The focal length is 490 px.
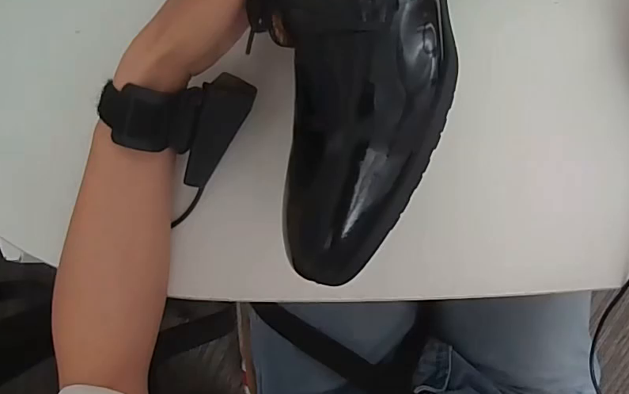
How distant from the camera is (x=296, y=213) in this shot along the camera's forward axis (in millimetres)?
254

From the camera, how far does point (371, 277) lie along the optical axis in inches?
12.95

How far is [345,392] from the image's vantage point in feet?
1.45

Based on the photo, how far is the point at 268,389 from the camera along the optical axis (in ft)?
1.58

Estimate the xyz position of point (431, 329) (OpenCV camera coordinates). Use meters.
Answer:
(0.119, 0.138, 0.485)

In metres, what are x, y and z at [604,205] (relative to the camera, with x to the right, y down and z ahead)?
(0.200, 0.005, 0.296)

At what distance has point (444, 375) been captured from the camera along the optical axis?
0.44m

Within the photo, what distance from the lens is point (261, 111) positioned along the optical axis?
1.052 ft

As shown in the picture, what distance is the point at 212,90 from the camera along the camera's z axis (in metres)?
0.29

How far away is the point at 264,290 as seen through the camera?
0.34 m

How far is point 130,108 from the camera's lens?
0.26 m

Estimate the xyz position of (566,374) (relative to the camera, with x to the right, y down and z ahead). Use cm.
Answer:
(25.1, 18.5, 42.9)
